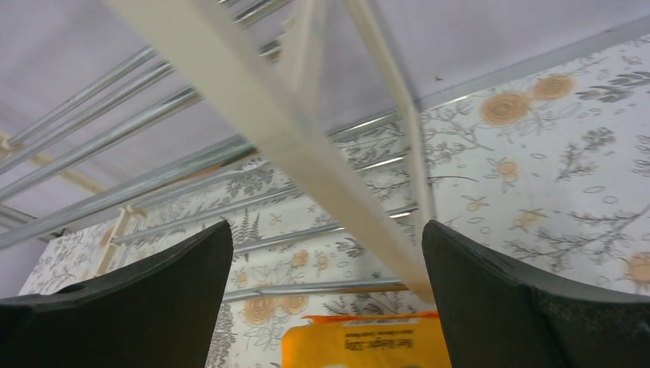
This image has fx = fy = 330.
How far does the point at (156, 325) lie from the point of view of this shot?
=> approx. 8.4cm
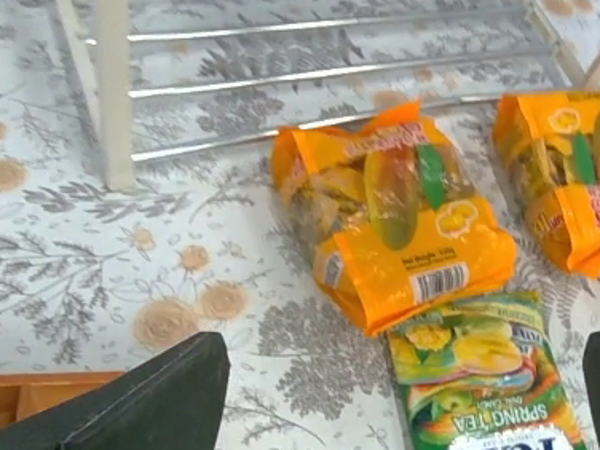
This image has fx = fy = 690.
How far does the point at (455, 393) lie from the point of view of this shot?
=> approx. 44.9cm
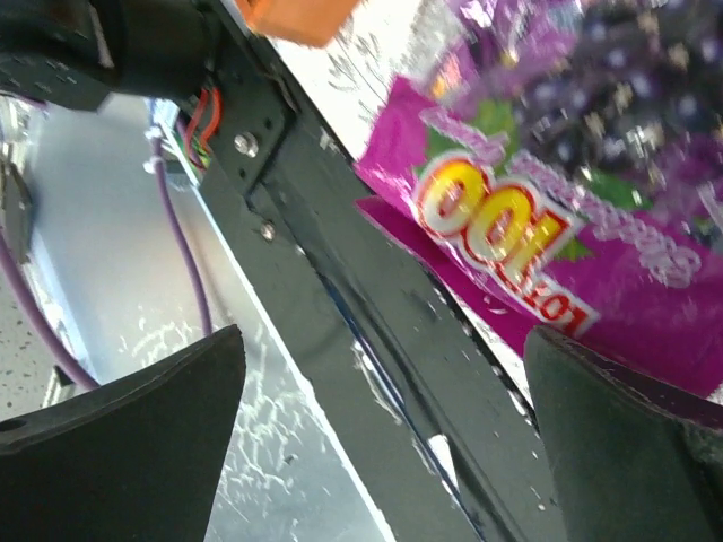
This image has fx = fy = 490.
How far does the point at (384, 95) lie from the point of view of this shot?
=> approx. 24.0cm
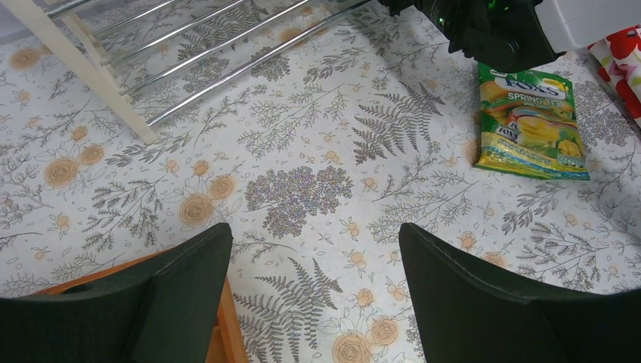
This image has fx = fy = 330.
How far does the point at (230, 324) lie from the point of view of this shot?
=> approx. 31.4cm
